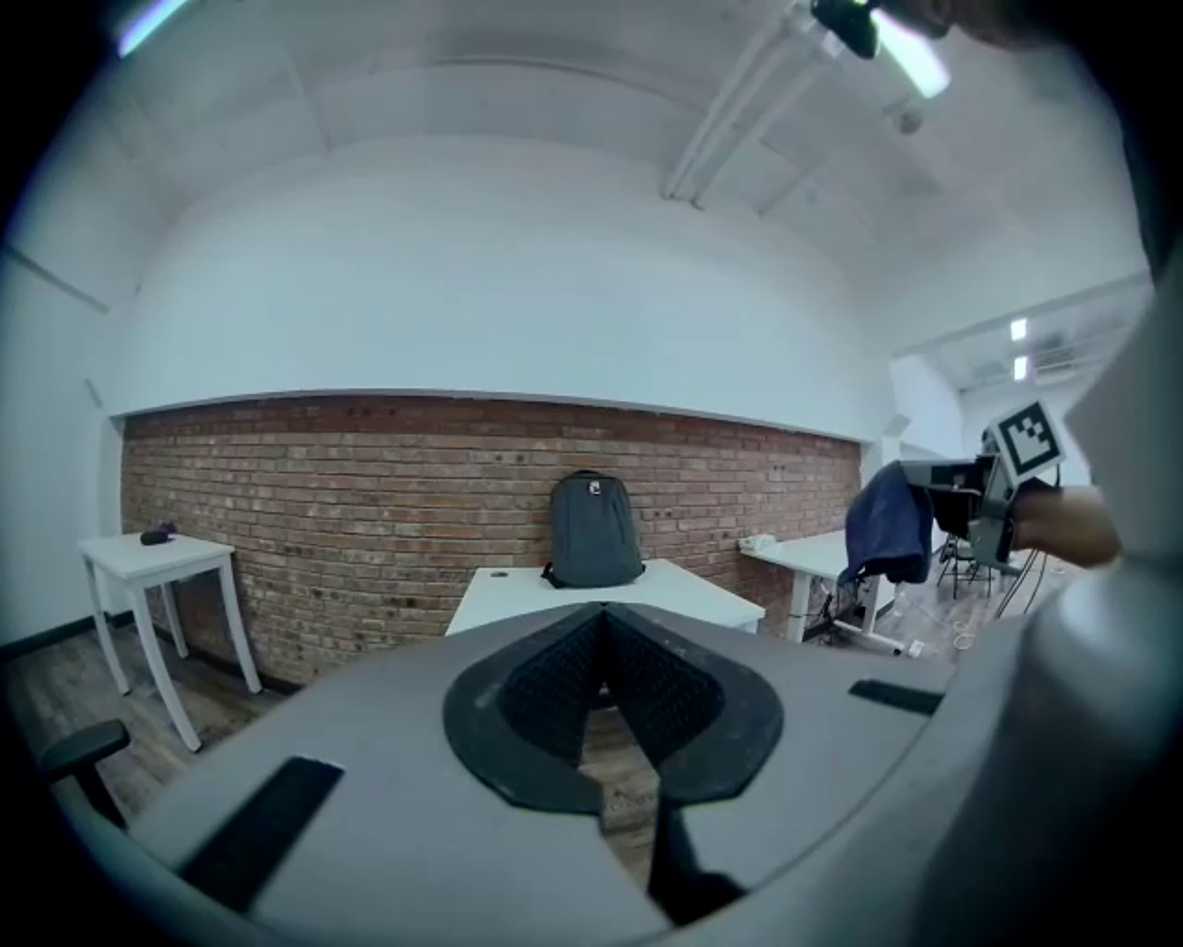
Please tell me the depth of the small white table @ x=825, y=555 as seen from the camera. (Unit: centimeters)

104.2 centimeters.

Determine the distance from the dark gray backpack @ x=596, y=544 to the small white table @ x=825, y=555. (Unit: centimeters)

108.9 centimeters.

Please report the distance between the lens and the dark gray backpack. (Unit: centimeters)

86.8 centimeters.

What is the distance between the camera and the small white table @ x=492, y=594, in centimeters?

77.4 centimeters.

